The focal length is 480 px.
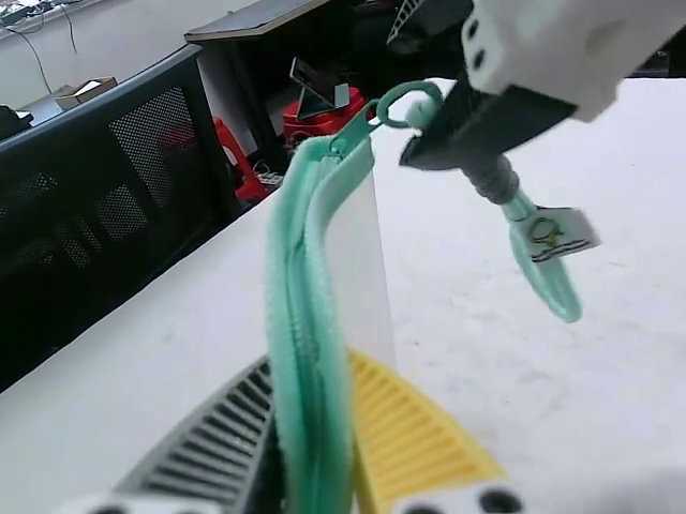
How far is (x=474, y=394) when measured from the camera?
0.32 m

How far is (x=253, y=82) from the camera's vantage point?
2012mm

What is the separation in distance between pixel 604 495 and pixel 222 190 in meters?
0.64

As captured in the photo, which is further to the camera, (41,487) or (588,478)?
(41,487)

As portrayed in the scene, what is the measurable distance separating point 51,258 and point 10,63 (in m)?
1.46

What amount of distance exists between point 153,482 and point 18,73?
2.05 meters

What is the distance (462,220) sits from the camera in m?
0.46

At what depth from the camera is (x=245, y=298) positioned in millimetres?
474

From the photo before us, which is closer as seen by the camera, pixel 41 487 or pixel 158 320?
pixel 41 487

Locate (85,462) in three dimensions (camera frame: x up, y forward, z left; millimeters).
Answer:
(-159, 378, 202)

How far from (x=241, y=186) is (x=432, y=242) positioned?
5.725ft

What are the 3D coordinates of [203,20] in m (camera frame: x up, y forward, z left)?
(0.983, 2.010, 0.584)

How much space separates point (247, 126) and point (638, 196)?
1.98m

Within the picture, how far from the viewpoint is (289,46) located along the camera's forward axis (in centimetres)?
198.8

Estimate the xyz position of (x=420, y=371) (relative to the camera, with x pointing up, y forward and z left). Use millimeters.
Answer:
(-80, 343, -54)

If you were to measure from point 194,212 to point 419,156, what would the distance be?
628mm

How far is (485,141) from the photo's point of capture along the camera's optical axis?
0.448 feet

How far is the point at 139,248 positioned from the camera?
687 millimetres

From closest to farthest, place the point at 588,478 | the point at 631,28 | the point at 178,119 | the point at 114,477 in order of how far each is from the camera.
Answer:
the point at 631,28 < the point at 588,478 < the point at 114,477 < the point at 178,119

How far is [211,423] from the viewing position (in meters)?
0.10

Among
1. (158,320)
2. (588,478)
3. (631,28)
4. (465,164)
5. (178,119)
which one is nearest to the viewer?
(631,28)

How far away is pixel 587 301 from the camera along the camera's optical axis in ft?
1.14

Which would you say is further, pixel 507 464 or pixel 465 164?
pixel 507 464
